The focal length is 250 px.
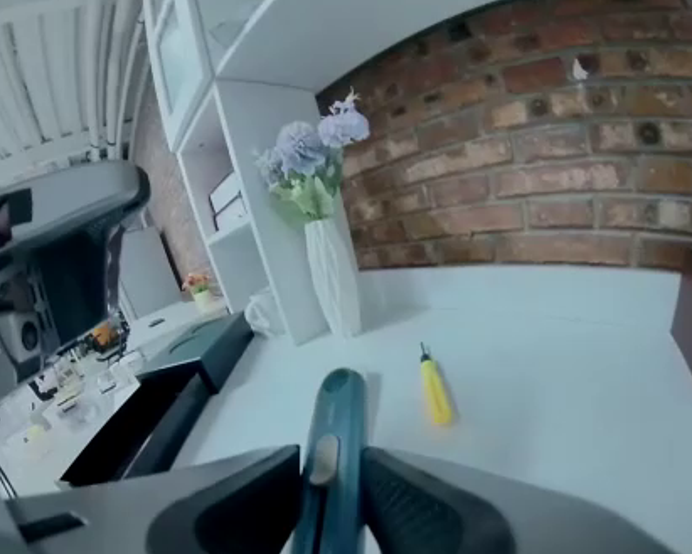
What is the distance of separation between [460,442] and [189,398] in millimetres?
344

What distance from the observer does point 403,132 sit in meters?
0.513

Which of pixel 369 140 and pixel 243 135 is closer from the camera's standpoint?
pixel 243 135

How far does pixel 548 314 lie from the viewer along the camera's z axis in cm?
35.5

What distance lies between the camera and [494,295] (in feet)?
1.357

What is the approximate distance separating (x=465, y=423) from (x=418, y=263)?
0.419 meters

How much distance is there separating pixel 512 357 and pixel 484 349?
43mm

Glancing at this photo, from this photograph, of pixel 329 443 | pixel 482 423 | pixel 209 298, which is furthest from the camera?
pixel 209 298

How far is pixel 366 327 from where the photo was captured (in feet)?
1.585

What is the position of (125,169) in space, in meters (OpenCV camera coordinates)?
(-0.121, -0.067, 0.113)

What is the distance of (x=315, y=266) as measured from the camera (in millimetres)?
429

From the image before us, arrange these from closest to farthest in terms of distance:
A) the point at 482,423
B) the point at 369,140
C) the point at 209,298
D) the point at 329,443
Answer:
1. the point at 329,443
2. the point at 482,423
3. the point at 369,140
4. the point at 209,298

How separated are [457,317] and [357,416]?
0.380 metres

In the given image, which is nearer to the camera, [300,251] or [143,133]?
[300,251]

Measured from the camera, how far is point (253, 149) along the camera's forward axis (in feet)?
1.368

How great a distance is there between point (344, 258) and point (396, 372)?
0.206 meters

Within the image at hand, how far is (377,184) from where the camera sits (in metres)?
0.595

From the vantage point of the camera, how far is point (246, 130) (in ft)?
1.339

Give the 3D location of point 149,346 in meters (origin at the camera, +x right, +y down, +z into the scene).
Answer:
(-0.888, 0.278, 0.933)

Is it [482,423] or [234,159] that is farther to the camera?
[234,159]

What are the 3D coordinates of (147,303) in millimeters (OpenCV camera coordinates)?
(-1847, 182, 1992)

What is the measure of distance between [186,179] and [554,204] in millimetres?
780

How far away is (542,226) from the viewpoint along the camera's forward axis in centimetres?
39.3
